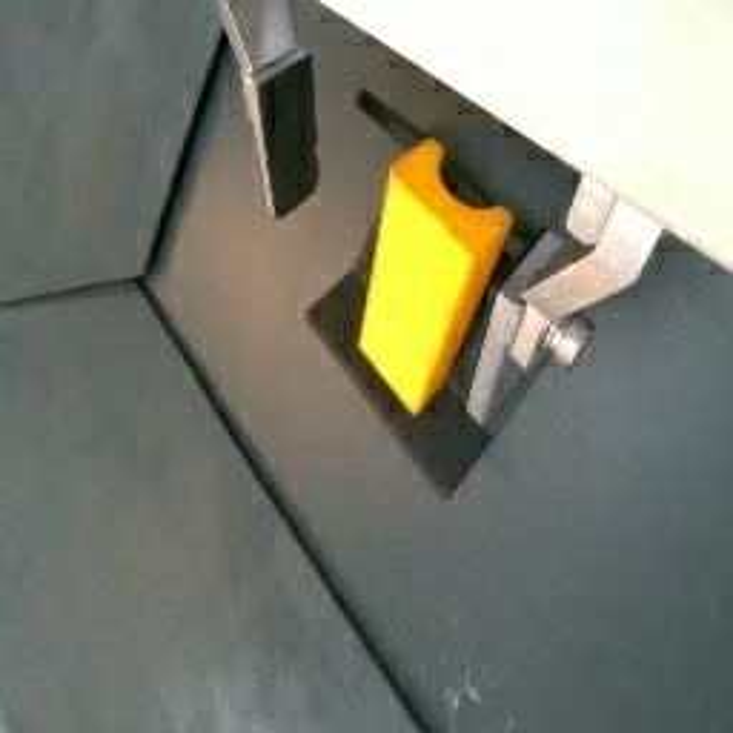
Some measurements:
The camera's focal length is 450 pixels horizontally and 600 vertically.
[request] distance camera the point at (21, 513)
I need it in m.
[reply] about 0.340 m
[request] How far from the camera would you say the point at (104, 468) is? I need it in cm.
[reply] about 35.2 cm
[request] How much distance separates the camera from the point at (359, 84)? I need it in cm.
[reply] about 28.5 cm
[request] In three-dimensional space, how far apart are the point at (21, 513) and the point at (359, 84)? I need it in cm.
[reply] about 34.5 cm
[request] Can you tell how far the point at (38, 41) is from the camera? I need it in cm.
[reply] about 32.1 cm
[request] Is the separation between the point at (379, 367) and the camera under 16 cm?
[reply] no
